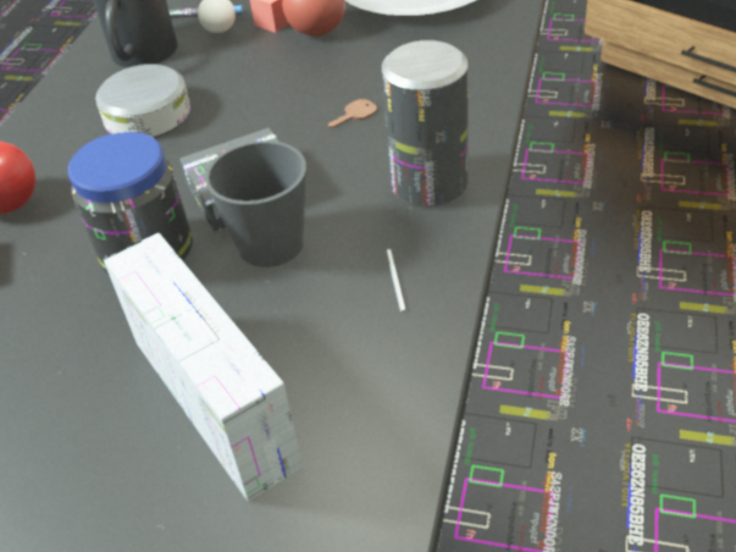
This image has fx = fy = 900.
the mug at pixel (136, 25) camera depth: 91.8 centimeters
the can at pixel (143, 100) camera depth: 84.1 centimeters
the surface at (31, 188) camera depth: 78.1 centimeters
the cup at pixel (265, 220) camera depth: 67.1 centimeters
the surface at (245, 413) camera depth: 51.3 centimeters
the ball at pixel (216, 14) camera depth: 96.2 centimeters
